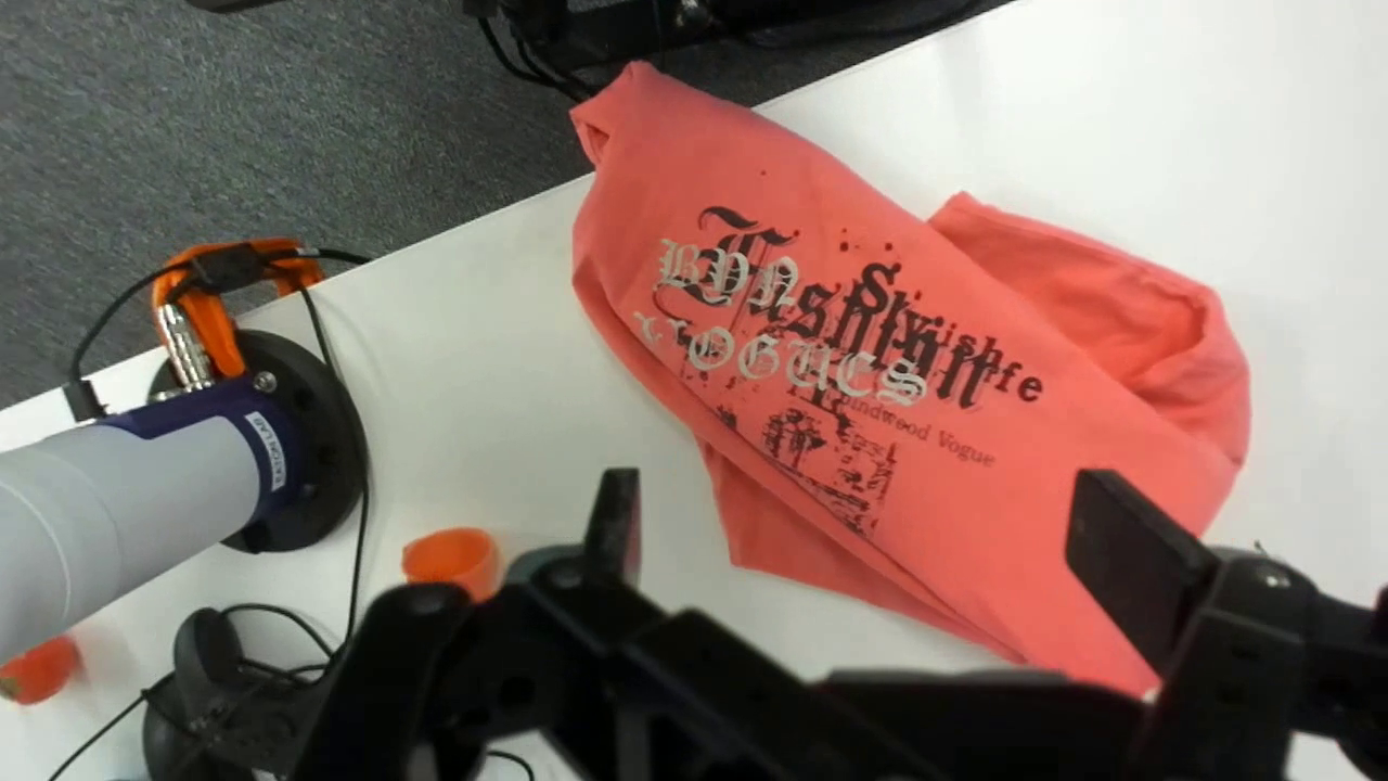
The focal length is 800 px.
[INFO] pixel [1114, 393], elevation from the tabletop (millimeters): 49
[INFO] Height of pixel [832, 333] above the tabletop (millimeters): 52
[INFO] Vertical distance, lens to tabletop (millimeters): 474
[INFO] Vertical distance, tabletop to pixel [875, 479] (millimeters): 65
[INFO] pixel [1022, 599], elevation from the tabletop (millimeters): 62
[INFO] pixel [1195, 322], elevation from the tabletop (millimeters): 24
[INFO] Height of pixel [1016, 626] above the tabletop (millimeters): 62
